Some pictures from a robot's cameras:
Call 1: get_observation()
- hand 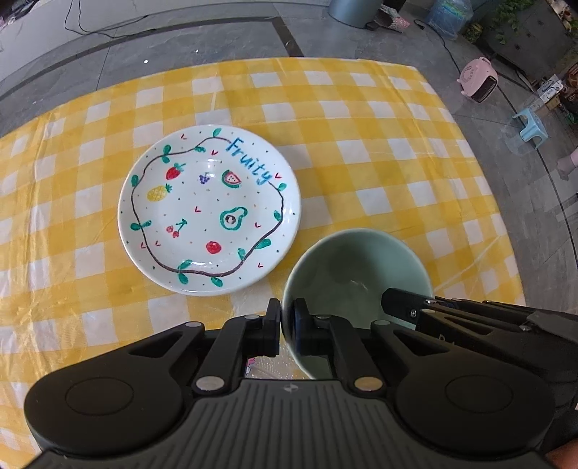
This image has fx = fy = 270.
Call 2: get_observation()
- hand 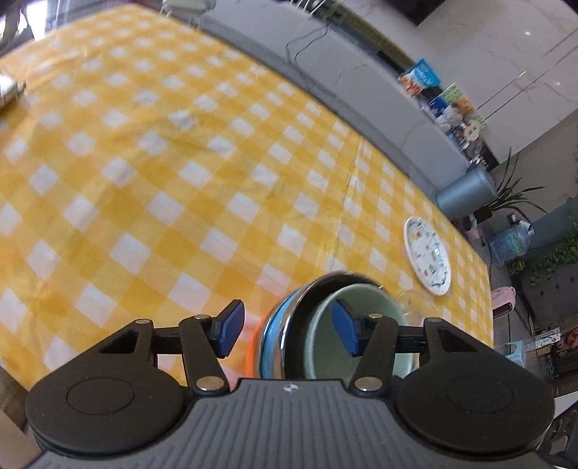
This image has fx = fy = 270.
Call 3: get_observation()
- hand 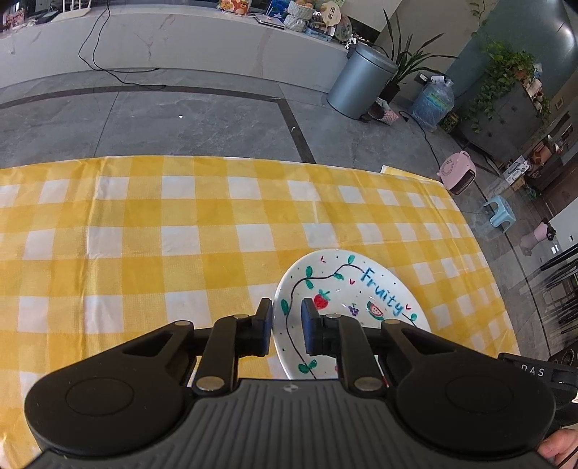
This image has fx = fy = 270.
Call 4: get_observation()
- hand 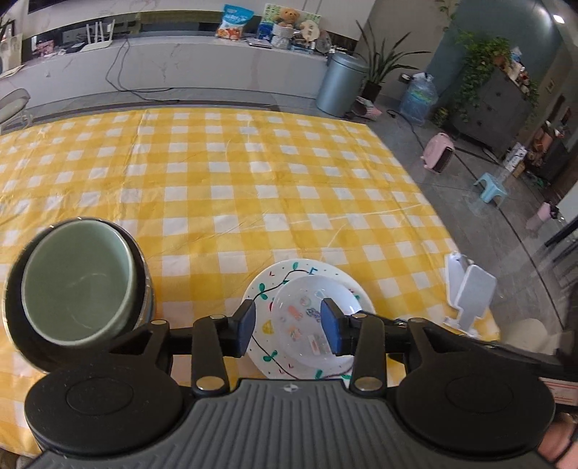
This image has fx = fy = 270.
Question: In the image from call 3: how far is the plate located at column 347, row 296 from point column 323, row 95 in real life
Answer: 149.4cm

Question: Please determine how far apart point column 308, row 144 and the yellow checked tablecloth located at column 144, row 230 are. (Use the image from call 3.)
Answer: Estimated: 96.6cm.

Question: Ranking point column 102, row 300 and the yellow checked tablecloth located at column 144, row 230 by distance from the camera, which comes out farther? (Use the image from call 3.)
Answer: The farther one is the yellow checked tablecloth located at column 144, row 230.

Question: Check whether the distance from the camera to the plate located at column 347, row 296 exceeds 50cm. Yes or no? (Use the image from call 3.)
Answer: No.

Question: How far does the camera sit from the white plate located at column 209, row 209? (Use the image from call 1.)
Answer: Somewhere near 20.3cm.

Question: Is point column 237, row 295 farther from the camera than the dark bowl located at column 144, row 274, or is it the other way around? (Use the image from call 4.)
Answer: Farther: point column 237, row 295

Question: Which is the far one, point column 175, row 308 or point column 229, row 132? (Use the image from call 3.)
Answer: Point column 229, row 132 is further away.

